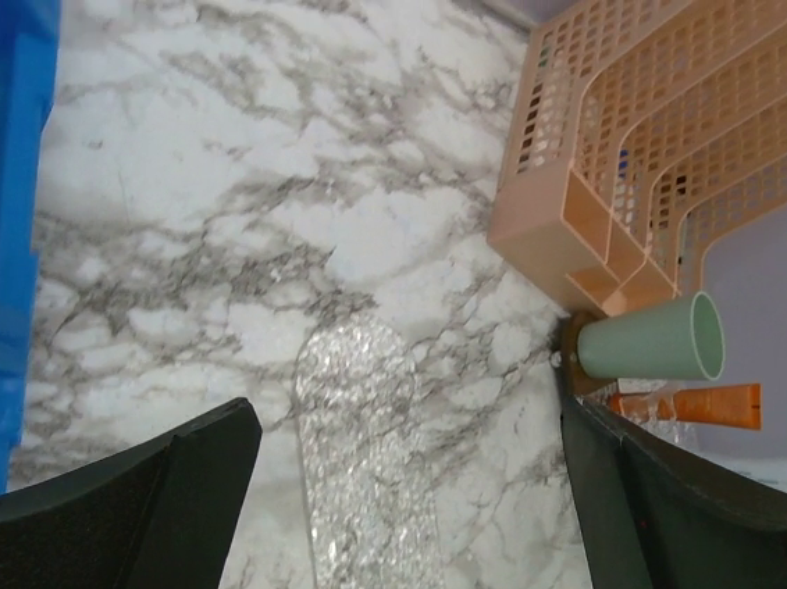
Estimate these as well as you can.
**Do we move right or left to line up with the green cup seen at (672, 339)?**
right

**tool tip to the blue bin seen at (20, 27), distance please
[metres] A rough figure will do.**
0.25 m

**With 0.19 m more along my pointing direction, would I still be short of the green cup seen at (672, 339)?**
yes

